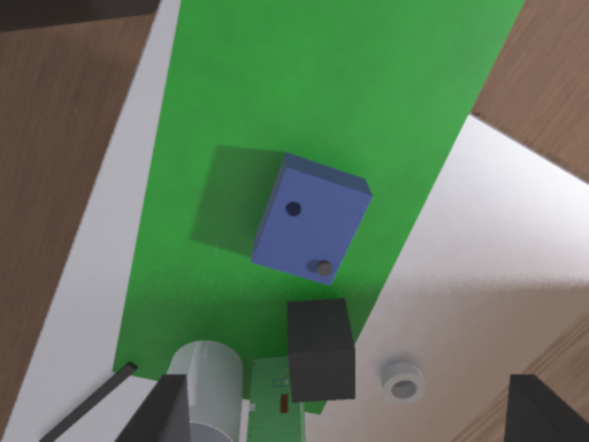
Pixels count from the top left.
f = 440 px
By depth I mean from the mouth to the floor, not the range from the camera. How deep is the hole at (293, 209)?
Roughly 15 mm
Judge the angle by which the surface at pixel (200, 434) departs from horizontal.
Roughly 88°
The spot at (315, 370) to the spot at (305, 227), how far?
Roughly 145 mm
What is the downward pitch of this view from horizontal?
Roughly 63°
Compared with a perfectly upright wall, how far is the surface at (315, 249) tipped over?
Roughly 90°
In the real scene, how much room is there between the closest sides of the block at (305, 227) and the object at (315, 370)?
Roughly 48 mm
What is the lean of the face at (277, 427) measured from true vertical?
Roughly 0°
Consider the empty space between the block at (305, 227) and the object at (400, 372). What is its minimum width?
Roughly 174 mm
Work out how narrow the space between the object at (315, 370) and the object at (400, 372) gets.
Roughly 68 mm
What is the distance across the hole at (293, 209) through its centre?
Roughly 15 mm
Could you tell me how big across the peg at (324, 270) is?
Roughly 15 mm
